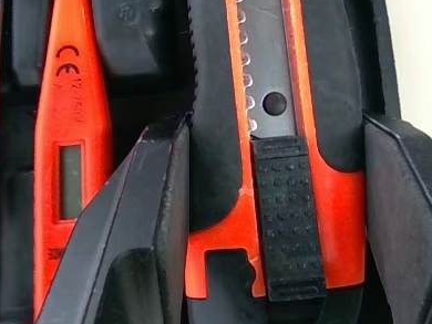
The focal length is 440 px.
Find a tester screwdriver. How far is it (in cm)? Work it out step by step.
Pixel: (72, 113)
Endpoints: (39, 109), (108, 109)
Apparent size = 108 - 39 = 69 px
Real size ≈ 1.6 cm
Depth = focal length × real size / apparent size = 440 × 1.6 / 69 = 10.2 cm
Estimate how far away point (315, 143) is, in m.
0.10
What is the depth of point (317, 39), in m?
0.10
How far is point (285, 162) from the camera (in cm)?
9.4
